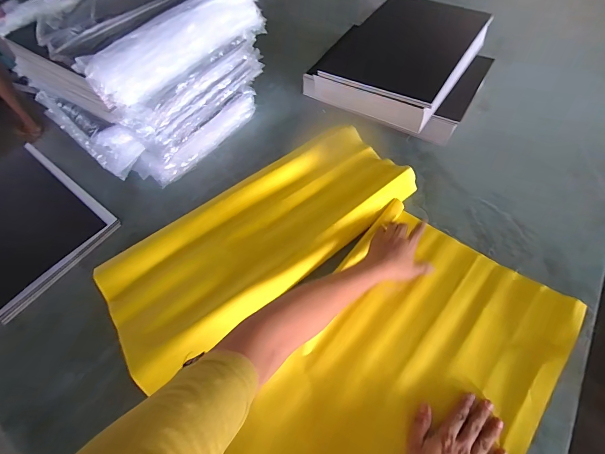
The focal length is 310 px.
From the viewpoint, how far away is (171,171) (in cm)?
68.9

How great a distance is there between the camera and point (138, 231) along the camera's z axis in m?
0.68

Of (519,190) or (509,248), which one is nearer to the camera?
(509,248)

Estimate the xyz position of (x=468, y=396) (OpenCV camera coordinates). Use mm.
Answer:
(235, 240, 440)

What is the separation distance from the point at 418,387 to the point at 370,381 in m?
0.07

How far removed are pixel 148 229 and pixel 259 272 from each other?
0.31 meters

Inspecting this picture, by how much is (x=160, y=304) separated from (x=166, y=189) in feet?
0.96

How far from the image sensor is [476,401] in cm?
43.6

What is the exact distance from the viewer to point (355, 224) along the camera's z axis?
0.57 meters

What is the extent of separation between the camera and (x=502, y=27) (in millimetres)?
1214

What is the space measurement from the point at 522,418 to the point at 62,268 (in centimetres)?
83.1

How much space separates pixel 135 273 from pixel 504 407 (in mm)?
629

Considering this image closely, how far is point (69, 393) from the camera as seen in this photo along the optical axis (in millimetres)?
512

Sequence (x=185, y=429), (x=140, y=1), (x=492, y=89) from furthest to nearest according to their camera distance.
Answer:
(x=492, y=89) > (x=140, y=1) > (x=185, y=429)

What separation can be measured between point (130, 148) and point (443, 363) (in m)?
0.70

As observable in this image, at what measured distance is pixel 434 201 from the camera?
0.62m

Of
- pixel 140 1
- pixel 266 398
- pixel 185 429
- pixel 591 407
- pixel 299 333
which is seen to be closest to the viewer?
pixel 185 429

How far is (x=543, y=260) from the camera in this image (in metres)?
0.54

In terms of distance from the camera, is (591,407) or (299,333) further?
(591,407)

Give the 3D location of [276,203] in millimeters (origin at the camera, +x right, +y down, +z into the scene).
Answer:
(-52, -45, 608)

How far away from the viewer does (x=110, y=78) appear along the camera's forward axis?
496 mm

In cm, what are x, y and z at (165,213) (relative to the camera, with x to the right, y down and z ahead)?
(-30.5, -3.0, 69.0)

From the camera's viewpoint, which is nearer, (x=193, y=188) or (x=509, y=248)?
(x=509, y=248)
